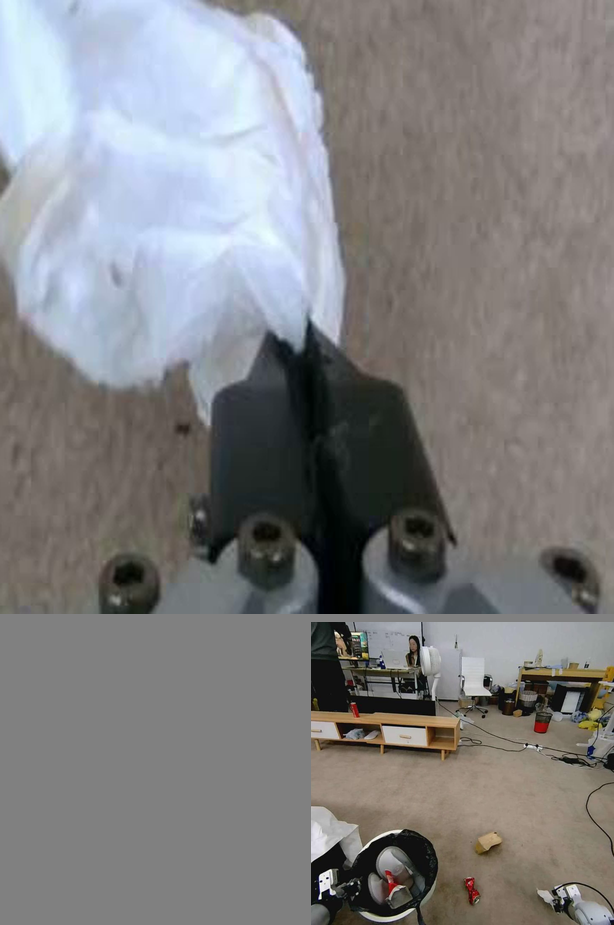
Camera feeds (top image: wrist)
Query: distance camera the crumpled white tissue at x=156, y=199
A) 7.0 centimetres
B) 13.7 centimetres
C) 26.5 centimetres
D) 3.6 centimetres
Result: B) 13.7 centimetres
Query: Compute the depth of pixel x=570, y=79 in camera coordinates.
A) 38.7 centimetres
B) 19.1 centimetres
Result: B) 19.1 centimetres
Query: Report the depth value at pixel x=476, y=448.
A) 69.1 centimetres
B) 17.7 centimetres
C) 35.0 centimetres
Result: B) 17.7 centimetres
